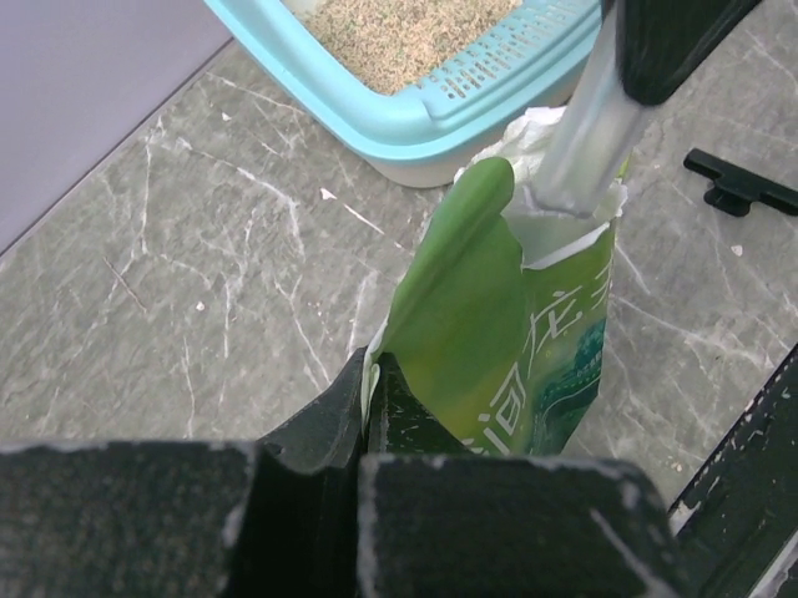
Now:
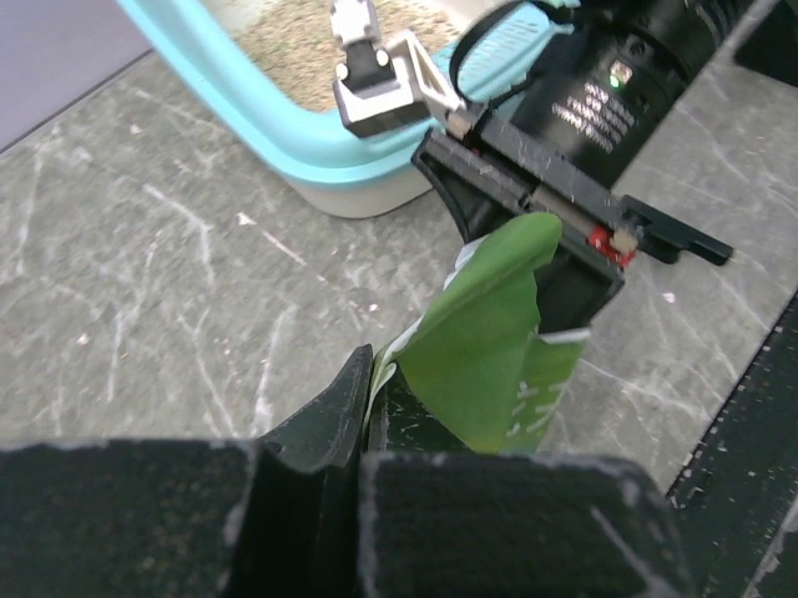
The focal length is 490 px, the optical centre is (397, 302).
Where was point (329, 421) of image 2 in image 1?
on the gripper
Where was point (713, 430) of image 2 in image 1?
[777, 377]
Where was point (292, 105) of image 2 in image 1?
[363, 85]
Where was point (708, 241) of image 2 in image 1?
[782, 191]
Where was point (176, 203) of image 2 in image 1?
[266, 183]
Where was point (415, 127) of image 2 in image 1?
[480, 101]
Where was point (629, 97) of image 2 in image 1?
moved
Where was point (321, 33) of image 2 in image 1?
[386, 7]
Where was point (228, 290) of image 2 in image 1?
[317, 259]
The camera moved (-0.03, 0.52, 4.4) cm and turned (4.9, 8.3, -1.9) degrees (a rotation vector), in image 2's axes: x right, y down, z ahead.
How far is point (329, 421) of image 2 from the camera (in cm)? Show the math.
Same point in image 1: it moves with the camera, so can't triangulate
Estimated depth ≈ 9.0 cm
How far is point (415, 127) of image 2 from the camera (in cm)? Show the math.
Same point in image 1: (480, 101)
Lens distortion: small
Corrected for the turn = (480, 101) rotated by (-4.9, -8.3, 1.9) degrees = (412, 152)
Shift in y = 152 - 127 = 25 px
Pixels from centre = 152 - 302 = -150 px
Depth = (focal length * move down - pixels from centre * move ahead) / shift = (490 * 0.52 - (-150) * 4.4) / 25 = (254.8 - (-660)) / 25 = 914.8 / 25 = 36.6 cm
